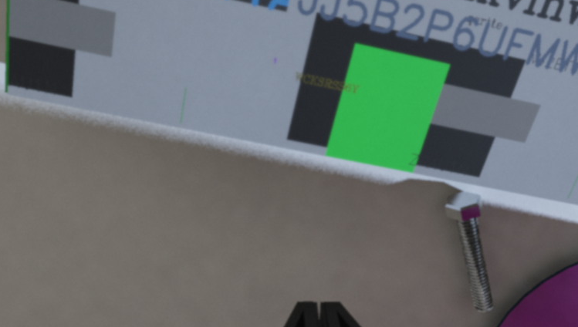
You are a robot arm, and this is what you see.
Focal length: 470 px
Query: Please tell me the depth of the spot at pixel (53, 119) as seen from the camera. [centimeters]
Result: about 10.6cm
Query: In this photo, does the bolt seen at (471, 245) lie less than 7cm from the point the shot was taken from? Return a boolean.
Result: false
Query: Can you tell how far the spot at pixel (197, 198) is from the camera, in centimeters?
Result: about 11.5cm
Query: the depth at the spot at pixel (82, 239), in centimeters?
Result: about 11.7cm
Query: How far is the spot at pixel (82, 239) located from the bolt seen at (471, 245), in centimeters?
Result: about 9.8cm
